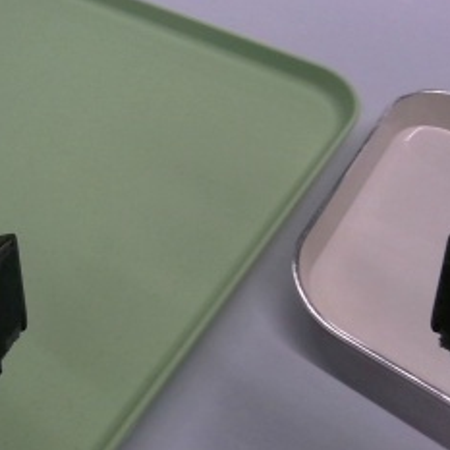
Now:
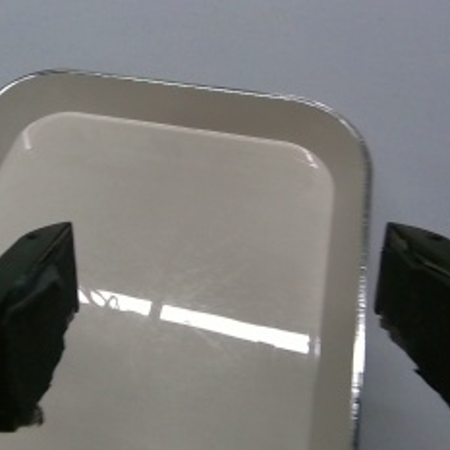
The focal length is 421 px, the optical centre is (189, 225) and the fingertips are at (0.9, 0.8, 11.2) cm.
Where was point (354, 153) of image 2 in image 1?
out of view
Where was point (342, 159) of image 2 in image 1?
out of view
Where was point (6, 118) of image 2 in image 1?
[393, 123]
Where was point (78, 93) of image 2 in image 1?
out of view
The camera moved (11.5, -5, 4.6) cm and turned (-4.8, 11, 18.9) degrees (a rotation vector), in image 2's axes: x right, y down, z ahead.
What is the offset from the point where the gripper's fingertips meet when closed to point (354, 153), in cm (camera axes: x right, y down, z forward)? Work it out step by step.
In image 1: out of view, so can't triangulate
Depth: about 15.4 cm
Right of the camera = (x - centre x) * depth / focal length = (354 - 189) * 15.4 / 421 = 6.0 cm
Down from the camera = (y - centre y) * depth / focal length = (153 - 225) * 15.4 / 421 = -2.6 cm
Offset = (right, down, depth) - fingertips = (6.0, -2.6, 15.4) - (0.9, 0.8, 11.2) = (5.1, -3.4, 4.2) cm
Between the fingers? no
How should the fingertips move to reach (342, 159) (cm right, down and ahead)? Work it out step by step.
In image 1: out of view, so can't triangulate
Depth: about 15.9 cm
Right of the camera = (x - centre x) * depth / focal length = (342 - 189) * 15.9 / 421 = 5.8 cm
Down from the camera = (y - centre y) * depth / focal length = (159 - 225) * 15.9 / 421 = -2.5 cm
Offset = (right, down, depth) - fingertips = (5.8, -2.5, 15.9) - (0.9, 0.8, 11.2) = (4.9, -3.3, 4.7) cm
Between the fingers? no
